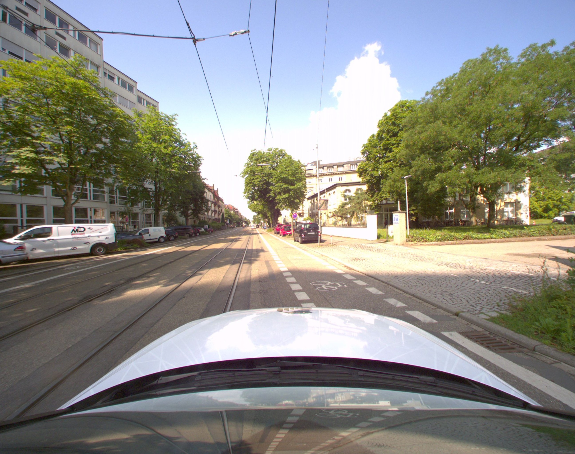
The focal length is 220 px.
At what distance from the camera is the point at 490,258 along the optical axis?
804cm

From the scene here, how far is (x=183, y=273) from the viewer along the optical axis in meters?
7.06

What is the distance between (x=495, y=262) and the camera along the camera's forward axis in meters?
7.23

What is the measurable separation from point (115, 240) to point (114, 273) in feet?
27.6

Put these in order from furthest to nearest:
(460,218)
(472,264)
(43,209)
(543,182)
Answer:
1. (460,218)
2. (43,209)
3. (543,182)
4. (472,264)

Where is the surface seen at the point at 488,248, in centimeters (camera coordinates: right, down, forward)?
(961, 111, 1050)

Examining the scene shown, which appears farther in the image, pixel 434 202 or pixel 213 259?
pixel 434 202

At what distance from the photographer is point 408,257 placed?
9296 mm

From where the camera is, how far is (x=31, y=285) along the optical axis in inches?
238

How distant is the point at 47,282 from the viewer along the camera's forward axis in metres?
6.29

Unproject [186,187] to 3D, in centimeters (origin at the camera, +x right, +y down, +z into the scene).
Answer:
(-1568, -564, 3216)

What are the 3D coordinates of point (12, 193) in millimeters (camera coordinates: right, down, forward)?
(-25891, -2921, 19992)

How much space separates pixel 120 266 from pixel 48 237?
278 inches

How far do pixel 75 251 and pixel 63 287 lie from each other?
365 inches

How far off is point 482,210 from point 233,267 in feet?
124

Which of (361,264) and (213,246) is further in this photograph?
(213,246)

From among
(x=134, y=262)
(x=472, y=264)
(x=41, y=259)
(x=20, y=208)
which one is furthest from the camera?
(x=20, y=208)

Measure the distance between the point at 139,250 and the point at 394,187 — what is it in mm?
22604

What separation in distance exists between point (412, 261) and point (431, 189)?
11153 millimetres

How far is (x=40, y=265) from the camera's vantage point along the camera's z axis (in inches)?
380

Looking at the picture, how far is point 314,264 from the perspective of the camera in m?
8.59

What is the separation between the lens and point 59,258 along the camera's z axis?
12270mm

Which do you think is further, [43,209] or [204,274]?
[43,209]
